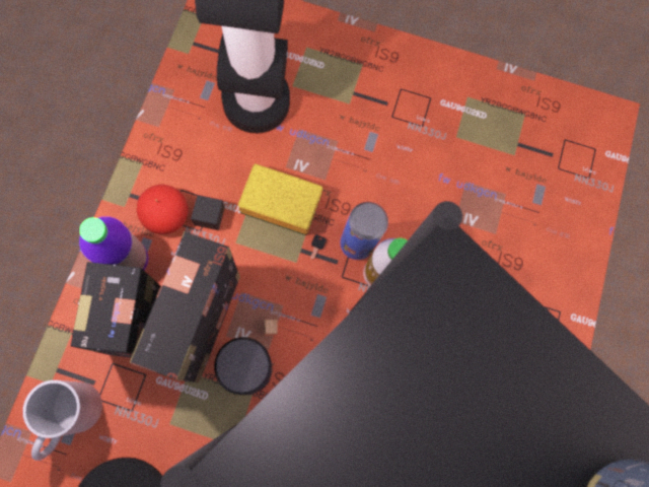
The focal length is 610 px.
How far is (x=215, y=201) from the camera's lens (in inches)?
35.35

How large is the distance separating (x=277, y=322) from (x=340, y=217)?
0.189 meters

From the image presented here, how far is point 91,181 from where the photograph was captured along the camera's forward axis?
163.1cm

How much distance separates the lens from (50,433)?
766 mm

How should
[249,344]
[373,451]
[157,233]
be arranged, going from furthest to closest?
[157,233] > [249,344] > [373,451]

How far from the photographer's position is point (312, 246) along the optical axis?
3.045 feet

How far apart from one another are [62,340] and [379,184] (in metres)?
0.534

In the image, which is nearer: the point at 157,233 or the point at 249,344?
the point at 249,344

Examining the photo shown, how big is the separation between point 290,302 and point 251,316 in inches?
2.39

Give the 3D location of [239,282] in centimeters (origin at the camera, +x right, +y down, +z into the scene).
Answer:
(-12.8, 5.9, 91.0)

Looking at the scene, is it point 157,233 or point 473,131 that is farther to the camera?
point 473,131

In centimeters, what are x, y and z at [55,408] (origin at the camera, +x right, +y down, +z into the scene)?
(-38.1, 23.3, 84.5)

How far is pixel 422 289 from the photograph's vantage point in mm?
393

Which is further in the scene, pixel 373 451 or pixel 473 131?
pixel 473 131

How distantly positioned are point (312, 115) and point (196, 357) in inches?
17.39

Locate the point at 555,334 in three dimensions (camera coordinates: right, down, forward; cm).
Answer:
(14.7, 5.8, 39.2)

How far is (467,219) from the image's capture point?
959 mm

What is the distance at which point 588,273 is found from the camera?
95.2cm

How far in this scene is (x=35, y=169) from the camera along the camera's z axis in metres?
1.627

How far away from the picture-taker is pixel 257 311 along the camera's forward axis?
2.957 ft

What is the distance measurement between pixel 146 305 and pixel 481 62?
67.4 centimetres

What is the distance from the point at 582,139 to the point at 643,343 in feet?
2.838

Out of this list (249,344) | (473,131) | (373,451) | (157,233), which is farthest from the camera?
(473,131)
